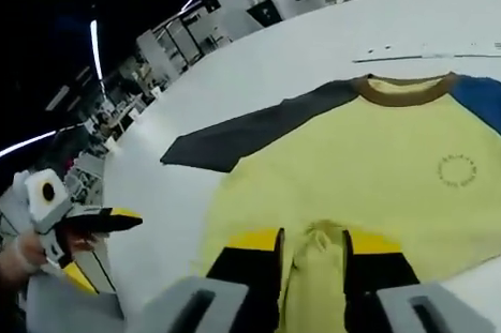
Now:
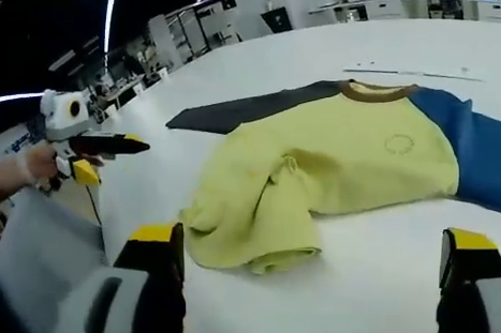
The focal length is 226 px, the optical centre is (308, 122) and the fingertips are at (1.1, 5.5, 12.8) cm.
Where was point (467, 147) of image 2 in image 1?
out of view
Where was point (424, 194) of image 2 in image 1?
out of view
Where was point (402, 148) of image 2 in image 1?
[463, 176]
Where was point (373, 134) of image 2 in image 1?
[419, 157]
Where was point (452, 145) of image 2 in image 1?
out of view
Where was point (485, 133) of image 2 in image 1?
out of view
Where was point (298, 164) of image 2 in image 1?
[329, 236]
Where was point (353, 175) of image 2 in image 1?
[406, 234]
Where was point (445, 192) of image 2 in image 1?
out of view
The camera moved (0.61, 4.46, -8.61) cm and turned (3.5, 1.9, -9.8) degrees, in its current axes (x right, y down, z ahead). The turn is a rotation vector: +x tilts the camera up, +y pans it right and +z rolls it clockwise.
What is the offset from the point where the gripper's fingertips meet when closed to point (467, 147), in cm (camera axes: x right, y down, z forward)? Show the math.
Match in image 1: out of view, so can't triangulate
Estimated depth ~ 19.5 cm
Right of the camera ~ 16.7 cm
Down from the camera ~ 2.7 cm
From the fingertips = (right, down, depth) - fingertips = (16.7, 2.7, 19.5) - (1.1, 5.5, 12.8) = (15.6, -2.8, 6.7) cm
Between the fingers? no
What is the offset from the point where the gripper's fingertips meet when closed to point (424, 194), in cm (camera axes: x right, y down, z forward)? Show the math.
Match in image 1: out of view, so can't triangulate
Estimated depth ~ 17.4 cm
Right of the camera ~ 10.2 cm
Down from the camera ~ 6.4 cm
From the fingertips = (right, down, depth) - fingertips = (10.2, 6.4, 17.4) - (1.1, 5.5, 12.8) = (9.1, 0.9, 4.6) cm
Between the fingers? no
